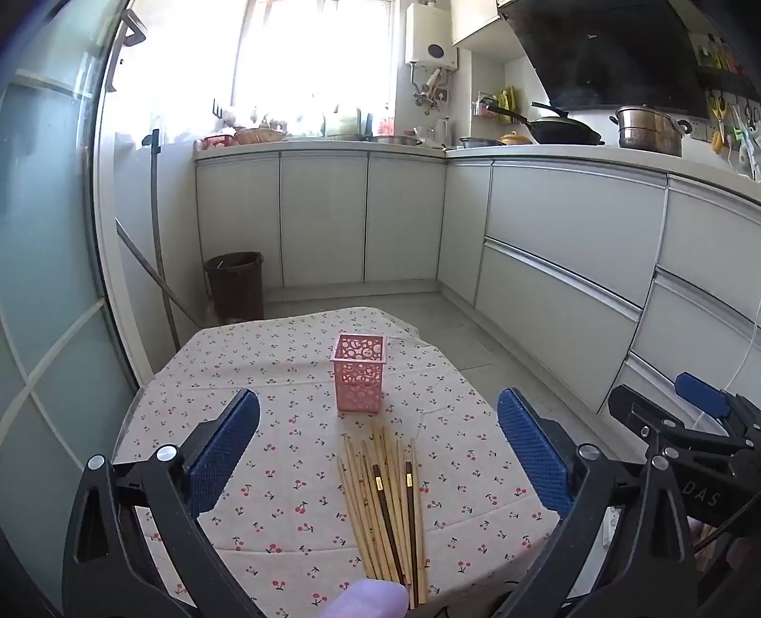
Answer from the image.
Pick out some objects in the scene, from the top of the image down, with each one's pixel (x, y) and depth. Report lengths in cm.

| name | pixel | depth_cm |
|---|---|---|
| black frying pan | [562, 129] | 80.4 |
| wicker basket | [260, 135] | 112.4 |
| stainless steel pot | [399, 140] | 136.8 |
| red plastic basket | [224, 140] | 106.9 |
| stainless steel pot | [469, 142] | 119.8 |
| brown trash can | [235, 279] | 101.5 |
| pink plastic basket | [358, 360] | 47.5 |
| wooden chopstick | [355, 478] | 32.4 |
| wooden chopstick | [349, 489] | 31.0 |
| wooden chopstick | [383, 542] | 24.2 |

